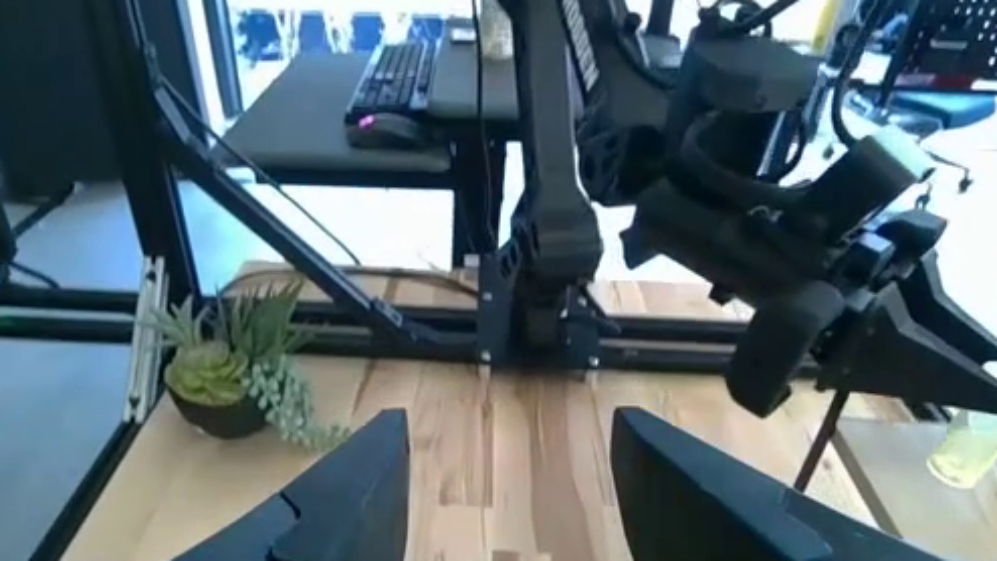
<question>to point at the yellowish bottle at [981, 438] how must the gripper move in left right and up down
Give it in inches. A rough figure will do.</question>
<answer>right 12, down 6</answer>
<question>How far past the fingertips, in the pointing direction, is the yellowish bottle at [981, 438], in inches? A rough figure will do. Number only.</question>
<answer>10</answer>
